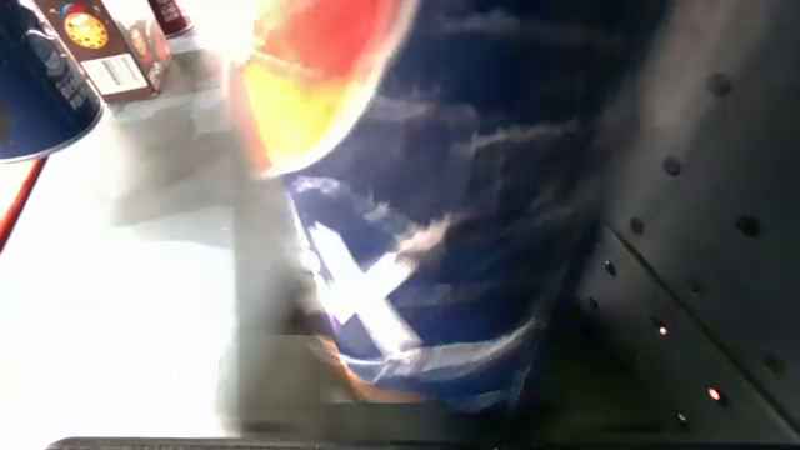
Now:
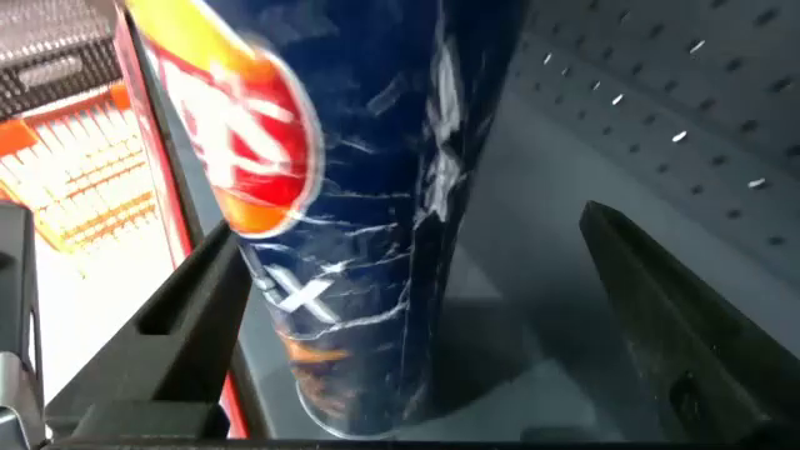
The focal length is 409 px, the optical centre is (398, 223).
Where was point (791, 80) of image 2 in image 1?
[759, 229]
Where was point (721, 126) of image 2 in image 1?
[659, 272]
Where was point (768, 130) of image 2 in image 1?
[722, 307]
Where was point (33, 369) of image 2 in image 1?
out of view
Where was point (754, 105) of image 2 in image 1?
[702, 254]
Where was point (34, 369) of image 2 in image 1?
out of view
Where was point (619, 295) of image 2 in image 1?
on the gripper
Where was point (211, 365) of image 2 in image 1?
on the gripper
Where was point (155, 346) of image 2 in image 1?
on the gripper
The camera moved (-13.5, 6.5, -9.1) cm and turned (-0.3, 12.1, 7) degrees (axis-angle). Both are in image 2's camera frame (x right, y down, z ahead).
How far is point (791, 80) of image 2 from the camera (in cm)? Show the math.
In image 1: (759, 229)
Lens distortion: small
With the camera's turn undone = (759, 229) rotated by (0.3, -12.1, -7) degrees = (626, 193)
Parallax in x = 626 - 791 = -165 px
Pixels from centre = 626 - 398 = 228 px
Depth = (focal length · move right - pixels from centre · move ahead) / parallax = (409 · (-13.5) - 228 · (-9.1)) / (-165) = (-5521.5 - (-2074.8)) / (-165) = -3446.7 / (-165) = 20.9 cm
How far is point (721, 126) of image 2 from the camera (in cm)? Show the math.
In image 1: (659, 272)
Lens distortion: small
With the camera's turn undone = (659, 272) rotated by (0.3, -12.1, -7) degrees = (554, 241)
Parallax in x = 554 - 721 = -167 px
Pixels from centre = 554 - 398 = 156 px
Depth = (focal length · move right - pixels from centre · move ahead) / parallax = (409 · (-13.5) - 156 · (-9.1)) / (-167) = (-5521.5 - (-1419.6)) / (-167) = -4101.9 / (-167) = 24.6 cm
